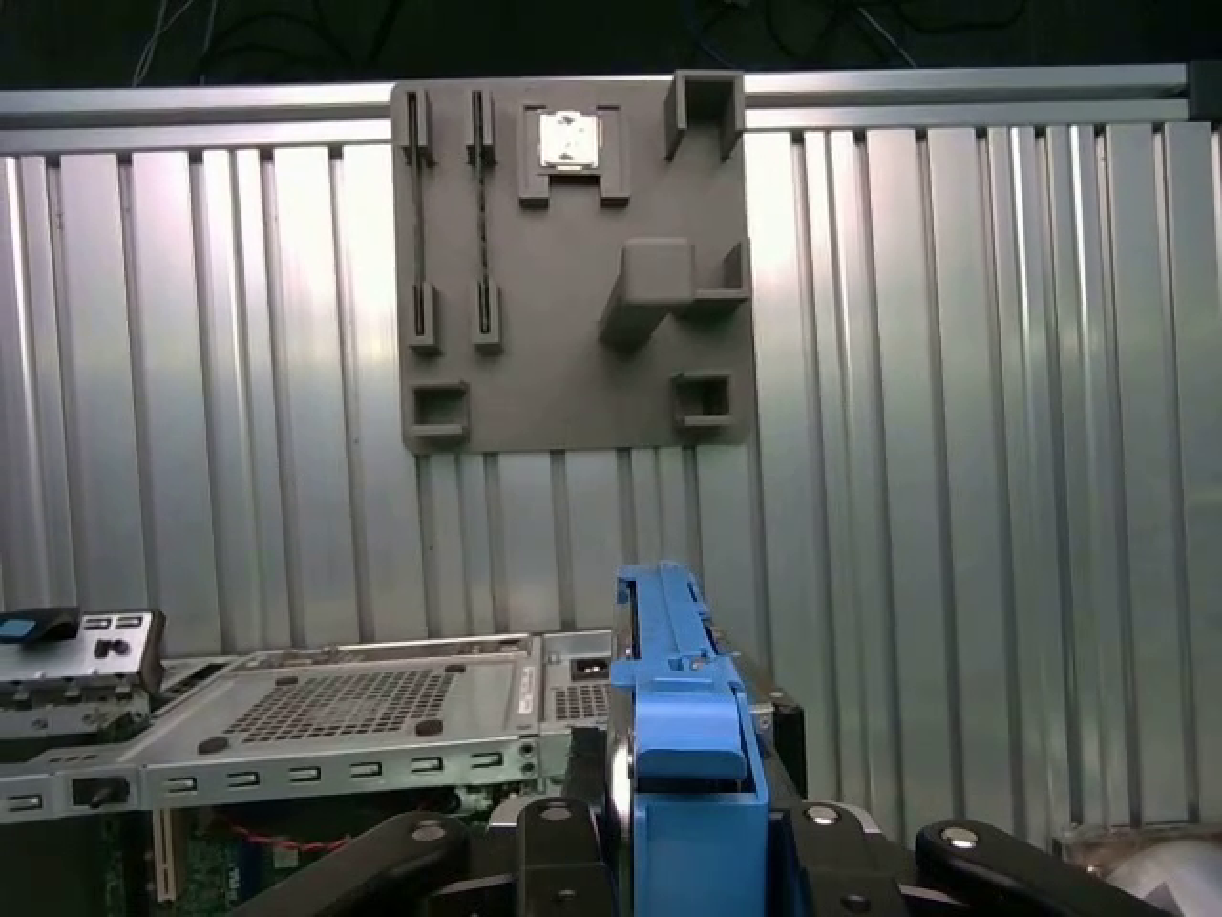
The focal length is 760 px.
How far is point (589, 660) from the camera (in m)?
0.428
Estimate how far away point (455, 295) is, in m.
0.439
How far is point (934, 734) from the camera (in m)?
0.468
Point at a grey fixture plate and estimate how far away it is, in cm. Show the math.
Pixel: (524, 381)
Endpoints: (567, 81), (580, 447)
Apparent size = √((580 - 567)² + (447 - 81)²) = 366 px
Physical size ≈ 21.3 cm
Depth = focal length × physical size / apparent size = 760 × 21.3 / 366 = 44.2 cm
